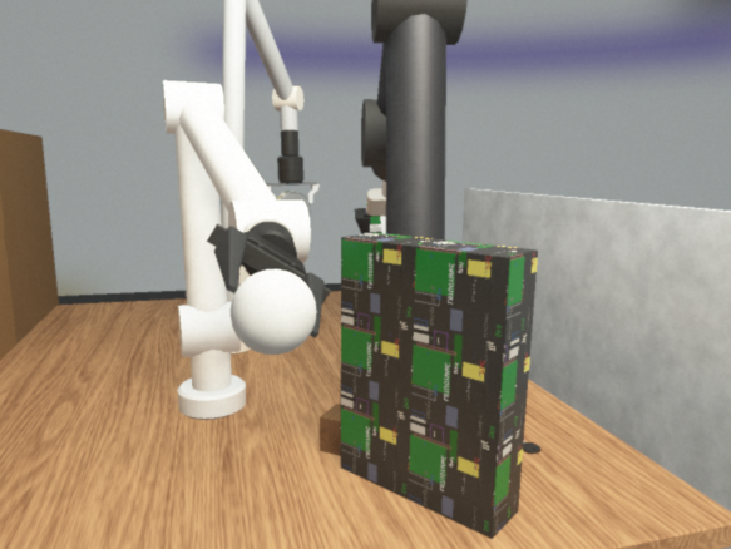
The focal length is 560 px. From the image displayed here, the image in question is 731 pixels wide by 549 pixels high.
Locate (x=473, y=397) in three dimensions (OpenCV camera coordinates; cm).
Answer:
(10.3, 11.8, 52.7)

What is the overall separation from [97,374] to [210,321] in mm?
318

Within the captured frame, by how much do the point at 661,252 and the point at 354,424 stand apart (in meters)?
0.650

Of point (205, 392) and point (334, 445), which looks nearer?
point (334, 445)

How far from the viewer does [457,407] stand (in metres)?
0.541

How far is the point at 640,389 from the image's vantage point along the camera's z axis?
1.018m

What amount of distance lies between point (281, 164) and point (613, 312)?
78.1 cm

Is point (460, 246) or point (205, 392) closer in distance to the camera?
point (460, 246)

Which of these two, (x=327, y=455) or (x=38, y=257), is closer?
(x=327, y=455)

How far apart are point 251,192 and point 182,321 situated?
0.749 feet

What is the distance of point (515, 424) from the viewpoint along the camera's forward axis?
0.543 metres

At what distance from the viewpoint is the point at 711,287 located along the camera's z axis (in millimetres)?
867

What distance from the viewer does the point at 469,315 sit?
51.8 centimetres

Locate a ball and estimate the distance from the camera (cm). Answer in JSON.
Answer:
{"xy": [272, 312], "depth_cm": 34.2}

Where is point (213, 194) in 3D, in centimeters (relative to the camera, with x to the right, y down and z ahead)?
(-22.0, -11.6, 80.6)

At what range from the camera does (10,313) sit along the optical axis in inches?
42.15

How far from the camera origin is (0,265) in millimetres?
1031

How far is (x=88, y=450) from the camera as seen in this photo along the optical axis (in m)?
0.693

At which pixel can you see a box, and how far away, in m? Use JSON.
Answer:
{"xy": [436, 371], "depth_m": 0.550}
